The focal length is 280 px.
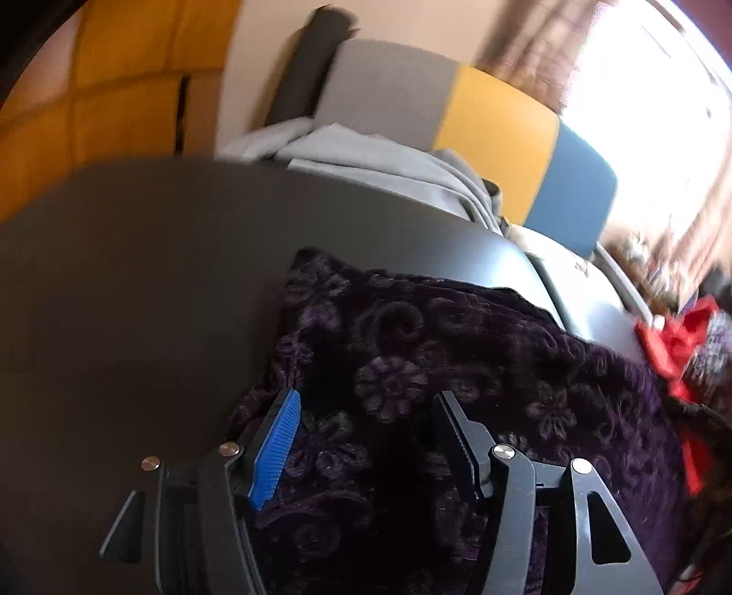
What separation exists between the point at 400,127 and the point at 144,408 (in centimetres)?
87.7

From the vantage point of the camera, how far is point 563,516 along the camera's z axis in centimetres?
4.9

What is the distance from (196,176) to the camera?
26.1 cm

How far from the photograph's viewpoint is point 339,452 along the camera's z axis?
0.112m

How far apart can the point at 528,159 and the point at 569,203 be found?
0.777 ft

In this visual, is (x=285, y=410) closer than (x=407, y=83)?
Yes

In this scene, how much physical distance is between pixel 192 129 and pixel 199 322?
40.65 inches

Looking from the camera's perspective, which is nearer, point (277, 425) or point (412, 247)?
point (277, 425)

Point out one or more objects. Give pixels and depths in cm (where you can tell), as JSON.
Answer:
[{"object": "sofa", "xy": [494, 137], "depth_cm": 67.4}, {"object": "curtained window", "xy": [649, 91]}, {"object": "dark counter", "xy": [137, 256], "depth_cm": 15.5}]

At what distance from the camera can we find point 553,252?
697mm

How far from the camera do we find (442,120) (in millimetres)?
665

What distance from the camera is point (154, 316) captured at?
131 mm

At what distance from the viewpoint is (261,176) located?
0.959ft

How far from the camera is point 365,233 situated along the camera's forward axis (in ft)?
0.834

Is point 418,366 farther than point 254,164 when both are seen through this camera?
No

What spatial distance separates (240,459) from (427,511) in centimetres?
7.9

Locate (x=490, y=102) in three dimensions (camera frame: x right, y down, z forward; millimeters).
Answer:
(387, -671, 611)

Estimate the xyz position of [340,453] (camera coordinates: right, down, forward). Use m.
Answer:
(-0.010, 0.057, 0.112)
